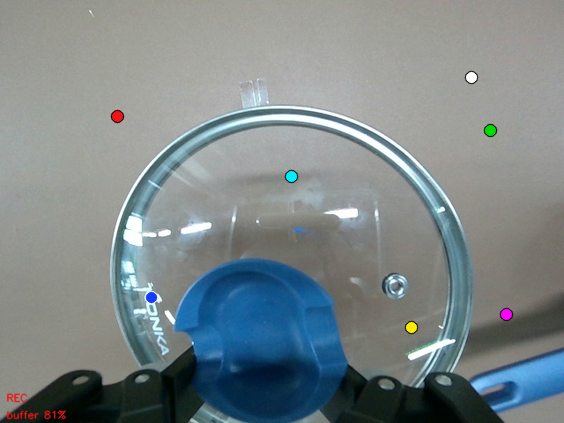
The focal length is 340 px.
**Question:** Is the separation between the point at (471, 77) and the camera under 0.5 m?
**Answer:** Yes.

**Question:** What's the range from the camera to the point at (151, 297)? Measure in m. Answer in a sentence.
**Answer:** Seen from the camera, the point at (151, 297) lies at a depth of 0.308 m.

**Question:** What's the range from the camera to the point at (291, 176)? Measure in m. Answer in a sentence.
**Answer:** Along the camera's viewing axis, the point at (291, 176) is 0.318 m out.

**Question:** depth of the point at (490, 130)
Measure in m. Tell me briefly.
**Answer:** The point at (490, 130) is at a depth of 0.311 m.

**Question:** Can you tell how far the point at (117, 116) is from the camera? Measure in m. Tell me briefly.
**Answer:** The depth of the point at (117, 116) is 0.304 m.

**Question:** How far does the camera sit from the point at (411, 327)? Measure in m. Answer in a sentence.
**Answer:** The image puts the point at (411, 327) at a depth of 0.326 m.

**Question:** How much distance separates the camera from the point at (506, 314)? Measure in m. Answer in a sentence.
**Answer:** As far as I can tell, the point at (506, 314) is 0.331 m from the camera.

